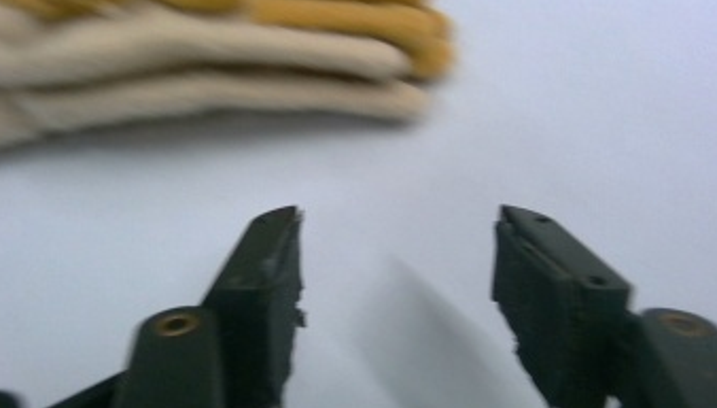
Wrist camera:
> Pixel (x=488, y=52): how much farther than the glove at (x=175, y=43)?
1.9 inches.
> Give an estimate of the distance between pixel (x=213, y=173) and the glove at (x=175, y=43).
1.8 inches.
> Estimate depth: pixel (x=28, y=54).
6.1 inches.
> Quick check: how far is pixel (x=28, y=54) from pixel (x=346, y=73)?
4.3 inches.
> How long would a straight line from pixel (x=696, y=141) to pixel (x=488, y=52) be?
3.6 inches.
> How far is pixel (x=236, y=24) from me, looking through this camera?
6.5 inches.
